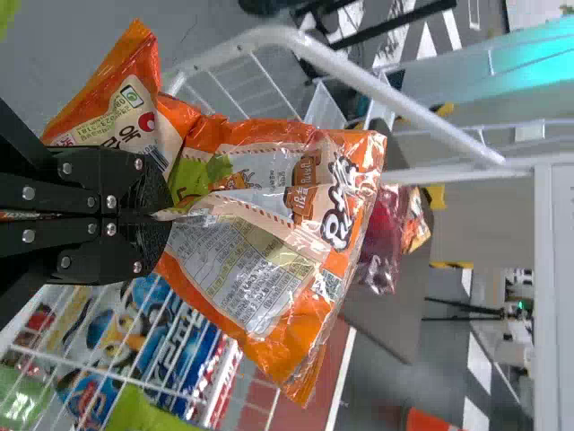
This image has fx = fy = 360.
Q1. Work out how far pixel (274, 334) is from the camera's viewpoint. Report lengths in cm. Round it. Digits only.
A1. 16

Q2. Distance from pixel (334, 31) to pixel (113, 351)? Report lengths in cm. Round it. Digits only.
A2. 258

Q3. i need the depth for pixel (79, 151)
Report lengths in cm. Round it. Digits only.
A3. 12

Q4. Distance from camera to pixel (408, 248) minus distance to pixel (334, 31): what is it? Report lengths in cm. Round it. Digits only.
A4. -115

